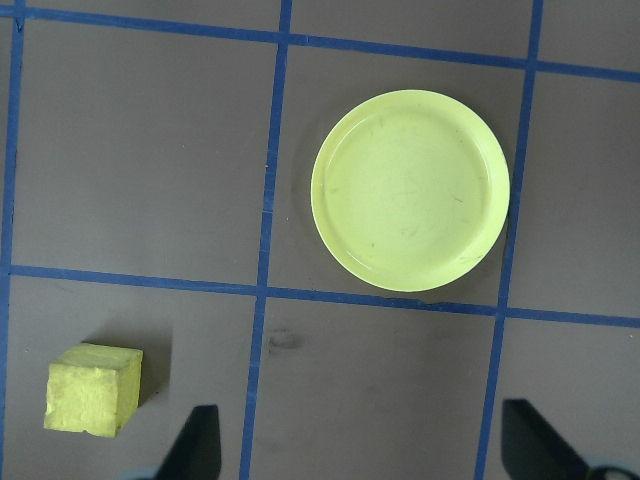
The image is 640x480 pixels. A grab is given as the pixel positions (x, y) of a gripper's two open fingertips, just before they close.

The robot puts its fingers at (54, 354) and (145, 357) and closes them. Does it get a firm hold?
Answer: Yes

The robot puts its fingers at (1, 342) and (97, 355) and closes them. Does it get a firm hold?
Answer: No

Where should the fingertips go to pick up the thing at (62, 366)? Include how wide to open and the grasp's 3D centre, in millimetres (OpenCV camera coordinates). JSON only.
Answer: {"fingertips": [[63, 344], [142, 377]], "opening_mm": 77, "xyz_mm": [-201, 111, 421]}

